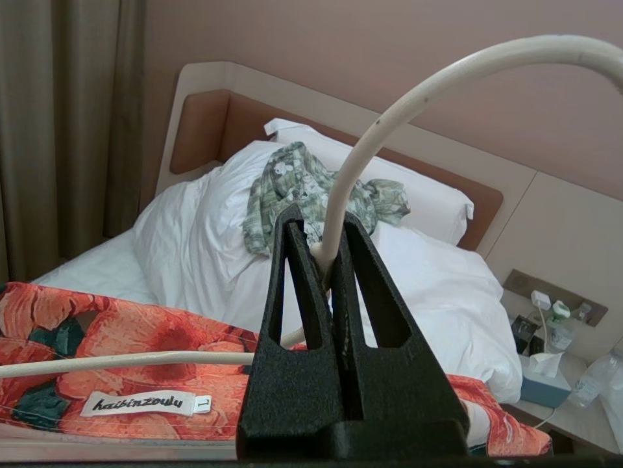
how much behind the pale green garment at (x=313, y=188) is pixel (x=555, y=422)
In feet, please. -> Approximately 1.1 feet.
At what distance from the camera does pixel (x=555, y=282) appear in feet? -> Approximately 5.2 feet.
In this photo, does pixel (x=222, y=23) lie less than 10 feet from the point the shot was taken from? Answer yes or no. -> Yes.
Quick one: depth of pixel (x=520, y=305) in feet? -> Approximately 5.4 feet.
